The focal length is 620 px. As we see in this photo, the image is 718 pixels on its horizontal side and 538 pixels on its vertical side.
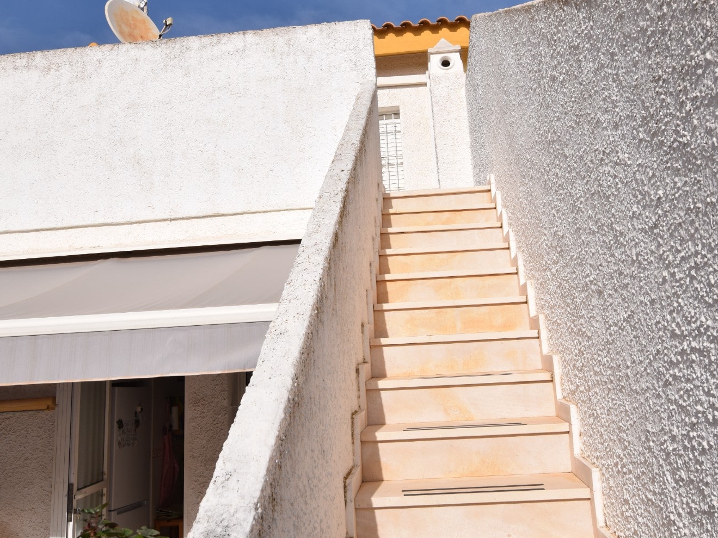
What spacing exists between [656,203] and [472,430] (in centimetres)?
262

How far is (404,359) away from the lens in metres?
5.98

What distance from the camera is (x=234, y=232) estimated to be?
8.47 metres

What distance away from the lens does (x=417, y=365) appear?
5.95 meters

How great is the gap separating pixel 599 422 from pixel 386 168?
33.0 ft

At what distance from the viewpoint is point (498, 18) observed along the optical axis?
694cm

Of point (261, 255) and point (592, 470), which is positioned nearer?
point (592, 470)

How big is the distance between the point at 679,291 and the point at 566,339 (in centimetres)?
231

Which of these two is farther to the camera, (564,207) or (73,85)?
(73,85)

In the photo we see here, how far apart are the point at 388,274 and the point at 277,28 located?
4299 mm

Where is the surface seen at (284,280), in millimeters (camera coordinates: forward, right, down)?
(6572, -771, 118)

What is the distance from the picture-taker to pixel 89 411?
30.3 ft

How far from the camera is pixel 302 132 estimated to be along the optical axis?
874cm

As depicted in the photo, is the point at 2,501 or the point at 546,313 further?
the point at 2,501

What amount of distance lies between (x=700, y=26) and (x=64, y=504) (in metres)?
9.07

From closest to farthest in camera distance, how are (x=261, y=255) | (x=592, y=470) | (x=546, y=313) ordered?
(x=592, y=470), (x=546, y=313), (x=261, y=255)

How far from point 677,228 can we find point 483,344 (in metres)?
3.31

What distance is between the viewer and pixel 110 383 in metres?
9.88

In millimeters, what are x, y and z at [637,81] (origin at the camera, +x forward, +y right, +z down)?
(3044, 1400, -940)

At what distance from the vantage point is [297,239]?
27.3ft

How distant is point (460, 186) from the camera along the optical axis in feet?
41.3

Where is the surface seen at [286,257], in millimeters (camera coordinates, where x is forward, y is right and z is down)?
(7596, -872, -147)

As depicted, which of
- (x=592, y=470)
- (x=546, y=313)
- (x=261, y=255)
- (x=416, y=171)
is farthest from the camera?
(x=416, y=171)
